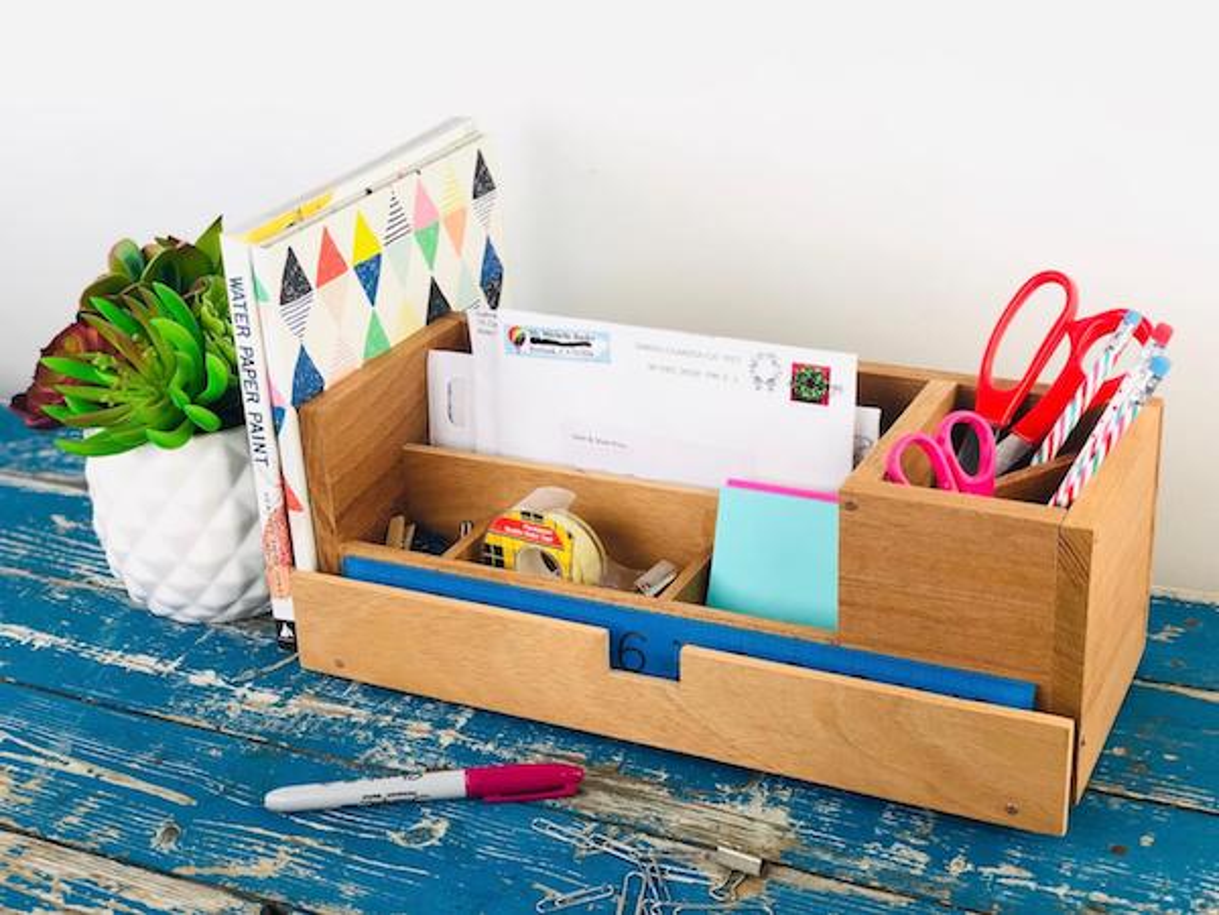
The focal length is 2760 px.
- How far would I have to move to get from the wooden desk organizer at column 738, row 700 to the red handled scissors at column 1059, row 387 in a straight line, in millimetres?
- 203 millimetres.
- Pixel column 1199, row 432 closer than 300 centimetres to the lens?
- Yes.
